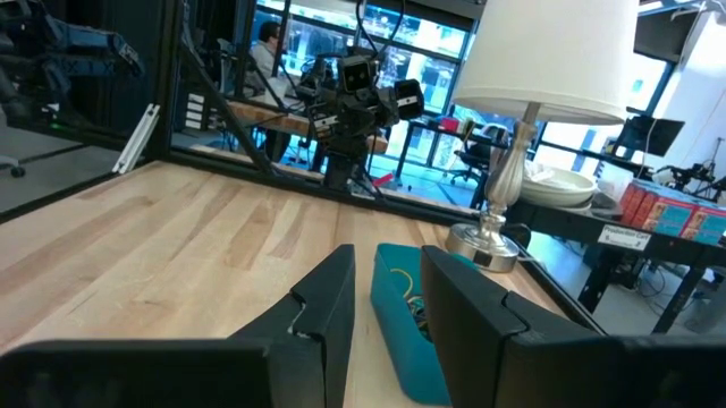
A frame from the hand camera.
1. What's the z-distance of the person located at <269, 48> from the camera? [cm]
291.1 cm.
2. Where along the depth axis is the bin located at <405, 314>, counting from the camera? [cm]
32.9 cm.
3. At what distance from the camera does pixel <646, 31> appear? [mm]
4538 mm.
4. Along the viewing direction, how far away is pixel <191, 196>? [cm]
60.4 cm.
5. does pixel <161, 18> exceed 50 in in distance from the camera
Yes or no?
No.
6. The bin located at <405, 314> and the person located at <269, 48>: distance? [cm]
299.7 cm.
